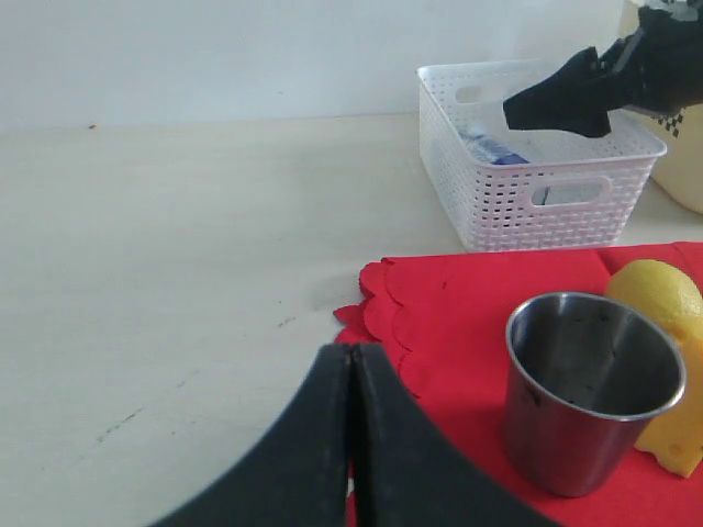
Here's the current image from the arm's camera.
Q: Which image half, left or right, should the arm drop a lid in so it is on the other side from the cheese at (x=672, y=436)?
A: Left.
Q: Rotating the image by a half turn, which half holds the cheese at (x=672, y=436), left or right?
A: Left.
